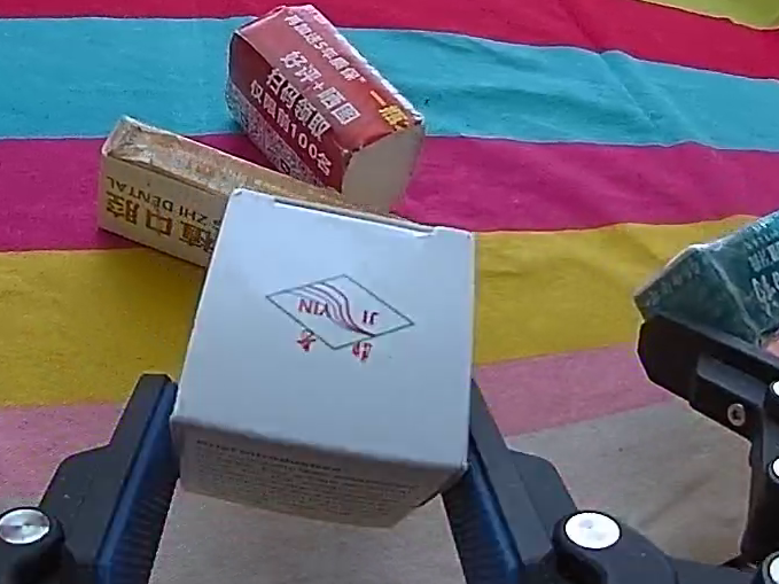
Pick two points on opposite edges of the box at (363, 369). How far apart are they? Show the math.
True size ≈ 3.9 cm
Edge pixels: (190, 337), (469, 390)
Size in the image = √((469 - 190)² + (390 - 337)²) = 284 px
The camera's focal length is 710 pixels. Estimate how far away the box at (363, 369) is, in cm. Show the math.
Depth = focal length × true size / size in the image = 710 × 3.9 / 284 = 9.8 cm
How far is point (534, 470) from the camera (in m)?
0.089
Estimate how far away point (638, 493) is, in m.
0.170
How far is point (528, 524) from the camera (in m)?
0.077
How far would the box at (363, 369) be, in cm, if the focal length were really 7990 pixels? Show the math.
Depth = focal length × true size / size in the image = 7990 × 3.9 / 284 = 109.7 cm
